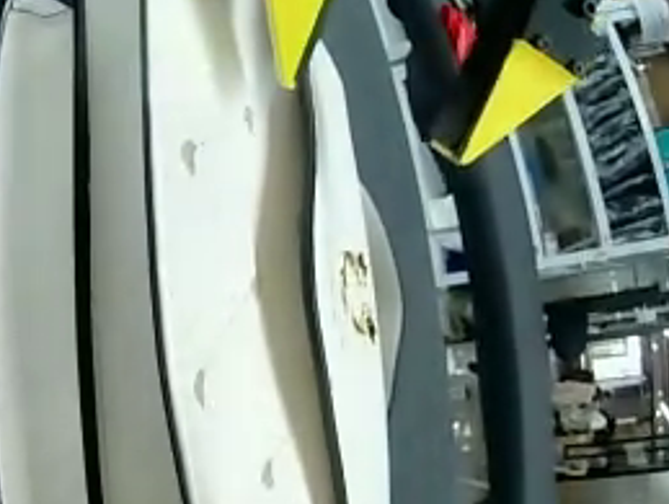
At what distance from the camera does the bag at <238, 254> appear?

4.6 in, roughly.

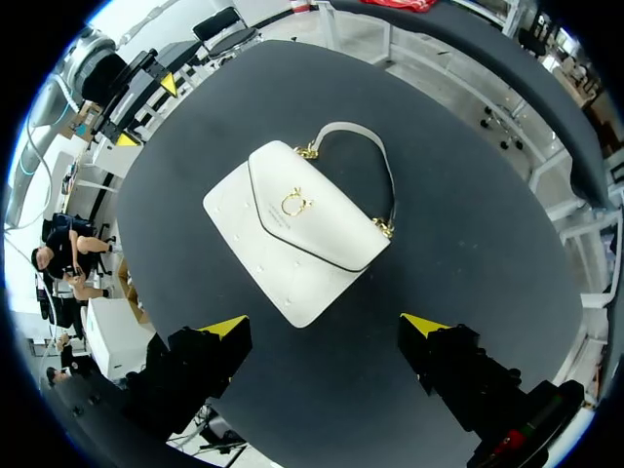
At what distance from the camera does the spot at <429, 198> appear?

9.9 in, roughly.

